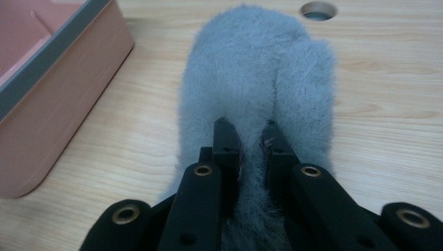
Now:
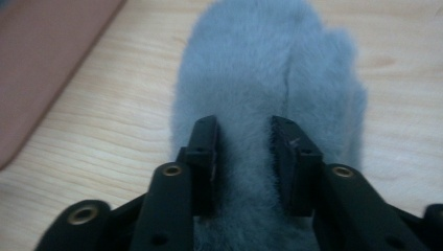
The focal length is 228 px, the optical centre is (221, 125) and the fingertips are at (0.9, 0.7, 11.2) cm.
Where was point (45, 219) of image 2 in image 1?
[72, 230]
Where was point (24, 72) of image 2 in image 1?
[57, 112]
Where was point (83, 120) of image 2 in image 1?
[100, 149]
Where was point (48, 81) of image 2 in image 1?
[73, 117]
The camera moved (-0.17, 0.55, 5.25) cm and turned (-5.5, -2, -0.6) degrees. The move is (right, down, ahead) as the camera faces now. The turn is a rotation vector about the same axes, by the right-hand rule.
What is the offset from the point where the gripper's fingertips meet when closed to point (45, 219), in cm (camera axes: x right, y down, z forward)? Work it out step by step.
Same point in image 1: (72, 230)
Lens distortion: small
Without the rotation = (72, 230) rotated by (5.5, 2, 0.6) degrees = (87, 201)
Parallax in x = 87 − 45 = 42 px
Pixels from centre = 87 − 221 = -134 px
Depth = (focal length × move right − pixels from centre × move ahead) ÷ parallax = (228 × (-0.17) − (-134) × 5.25) ÷ 42 = (-38.76 − (-703.5)) ÷ 42 = 664.74 ÷ 42 = 15.8 cm
Right of the camera = (x − centre x) × depth ÷ focal length = (45 − 221) × 15.8 ÷ 228 = -12.2 cm
Down from the camera = (y − centre y) × depth ÷ focal length = (219 − 125) × 15.8 ÷ 228 = 6.5 cm
From the fingertips = (right, down, depth) − fingertips = (-12.2, 6.5, 15.8) − (0.9, 0.7, 11.2) = (-13.1, 5.8, 4.6) cm
Is that point where the fingertips would close? no
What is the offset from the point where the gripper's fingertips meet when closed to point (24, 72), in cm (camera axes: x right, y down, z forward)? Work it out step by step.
Same point in image 1: (57, 112)
Lens distortion: small
Without the rotation = (57, 112) rotated by (5.5, 2, 0.6) degrees = (67, 89)
Parallax in x = 67 − 24 = 43 px
Pixels from centre = 67 − 221 = -154 px
Depth = (focal length × move right − pixels from centre × move ahead) ÷ parallax = (228 × (-0.17) − (-154) × 5.25) ÷ 43 = (-38.76 − (-808.5)) ÷ 43 = 769.74 ÷ 43 = 17.9 cm
Right of the camera = (x − centre x) × depth ÷ focal length = (24 − 221) × 17.9 ÷ 228 = -15.5 cm
Down from the camera = (y − centre y) × depth ÷ focal length = (72 − 125) × 17.9 ÷ 228 = -4.2 cm
From the fingertips = (right, down, depth) − fingertips = (-15.5, -4.2, 17.9) − (0.9, 0.7, 11.2) = (-16.4, -4.9, 6.7) cm
Is that point where the fingertips would close? no
